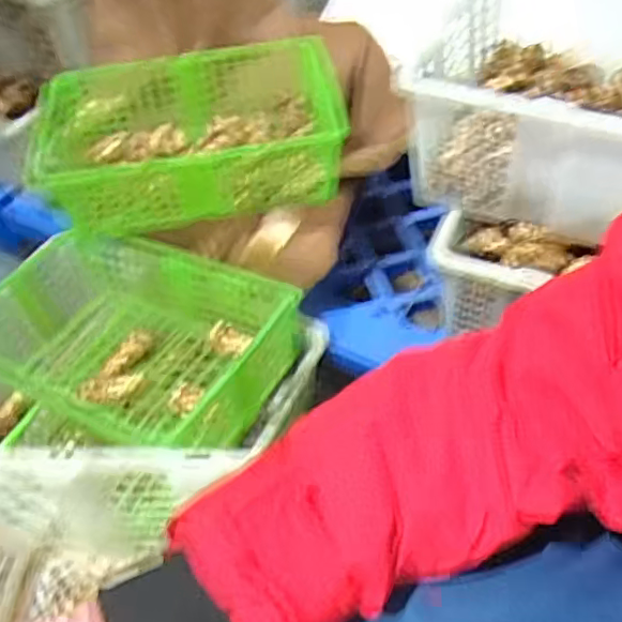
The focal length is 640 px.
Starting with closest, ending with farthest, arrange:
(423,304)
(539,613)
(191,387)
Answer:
(539,613) → (191,387) → (423,304)

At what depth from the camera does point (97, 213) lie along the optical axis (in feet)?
2.41

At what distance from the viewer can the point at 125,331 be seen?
807 mm

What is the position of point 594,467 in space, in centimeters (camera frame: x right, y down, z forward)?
(12.9, 7.1, 28.9)

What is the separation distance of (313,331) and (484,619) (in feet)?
1.71

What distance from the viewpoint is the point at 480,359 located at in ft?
1.09

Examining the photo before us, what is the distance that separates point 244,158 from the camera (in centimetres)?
70.0

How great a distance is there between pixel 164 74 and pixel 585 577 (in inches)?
28.40

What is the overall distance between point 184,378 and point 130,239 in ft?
0.60

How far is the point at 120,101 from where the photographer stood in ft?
2.69

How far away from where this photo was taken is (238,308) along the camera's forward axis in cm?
70.7

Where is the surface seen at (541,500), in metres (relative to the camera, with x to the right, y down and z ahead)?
(0.109, 0.089, 0.300)

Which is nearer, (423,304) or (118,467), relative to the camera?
(118,467)

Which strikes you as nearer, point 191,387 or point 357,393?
point 357,393

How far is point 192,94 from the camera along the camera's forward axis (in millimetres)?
824

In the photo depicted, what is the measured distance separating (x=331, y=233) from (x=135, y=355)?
10.89 inches

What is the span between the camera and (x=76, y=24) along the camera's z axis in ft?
2.86

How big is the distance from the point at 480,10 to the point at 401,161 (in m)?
0.24

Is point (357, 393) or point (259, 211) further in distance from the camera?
point (259, 211)

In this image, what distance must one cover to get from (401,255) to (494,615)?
646mm

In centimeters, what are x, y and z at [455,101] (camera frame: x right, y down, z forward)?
(14.1, -20.5, 62.4)

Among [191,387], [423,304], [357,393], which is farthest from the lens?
[423,304]

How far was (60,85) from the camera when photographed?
0.82 meters
